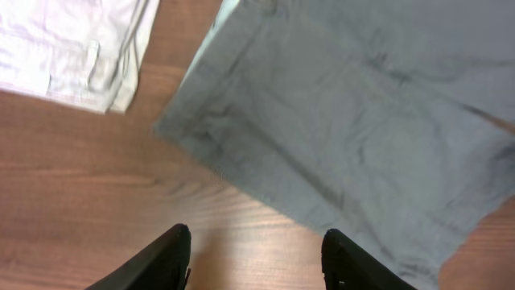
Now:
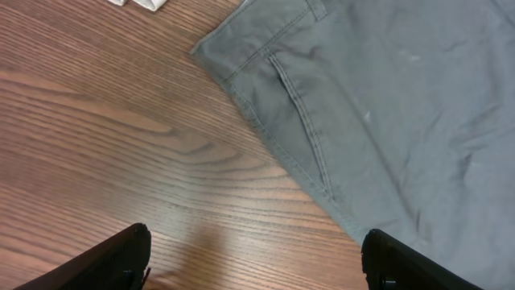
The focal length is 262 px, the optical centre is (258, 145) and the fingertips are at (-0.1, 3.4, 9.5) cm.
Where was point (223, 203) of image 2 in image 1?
[205, 221]
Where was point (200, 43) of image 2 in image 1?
[153, 125]
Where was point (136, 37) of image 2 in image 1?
[118, 129]
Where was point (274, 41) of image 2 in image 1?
[200, 111]
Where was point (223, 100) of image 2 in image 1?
[181, 154]
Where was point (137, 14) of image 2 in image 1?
[115, 115]
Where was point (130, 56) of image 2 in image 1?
[118, 142]
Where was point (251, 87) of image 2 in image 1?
[192, 143]
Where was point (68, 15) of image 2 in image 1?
[75, 127]
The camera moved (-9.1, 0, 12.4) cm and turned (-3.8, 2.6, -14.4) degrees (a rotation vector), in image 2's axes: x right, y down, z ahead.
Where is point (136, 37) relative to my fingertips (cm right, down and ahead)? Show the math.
In image 1: (118, 129)
Lens distortion: small
Corrected for the turn = (118, 129) rotated by (3.8, -2.6, 14.4) degrees = (112, 74)
Parallax in y = 74 - 37 = 37 px
Pixels from centre = 74 - 145 = -71 px
Depth = (focal length × move down - pixels from centre × move ahead) / parallax = (262 × 0 - (-71) × 12.4) / 37 = (0 - (-880.4)) / 37 = 880.4 / 37 = 23.8 cm
Right of the camera = (x - centre x) × depth / focal length = (136 - 258) × 23.8 / 262 = -11.1 cm
Down from the camera = (y - centre y) × depth / focal length = (37 - 145) × 23.8 / 262 = -9.8 cm
From the fingertips = (right, down, depth) - fingertips = (-11.1, -9.8, 23.8) - (-0.1, 3.4, 9.5) = (-11.0, -13.2, 14.3) cm
Would closing now pinch that exact spot? no
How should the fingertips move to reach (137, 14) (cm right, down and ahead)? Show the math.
In image 1: (115, 115)
Lens distortion: small
Corrected for the turn = (115, 115) rotated by (3.8, -2.6, 14.4) degrees = (112, 59)
Parallax in y = 59 - 14 = 45 px
Pixels from centre = 59 - 145 = -86 px
Depth = (focal length × move down - pixels from centre × move ahead) / parallax = (262 × 0 - (-86) × 12.4) / 45 = (0 - (-1066.4)) / 45 = 1066.4 / 45 = 23.7 cm
Right of the camera ≈ -11.2 cm
Down from the camera ≈ -12.0 cm
From the fingertips = (right, down, depth) - fingertips = (-11.2, -12.0, 23.7) - (-0.1, 3.4, 9.5) = (-11.1, -15.4, 14.2) cm
Would closing now pinch that exact spot? no
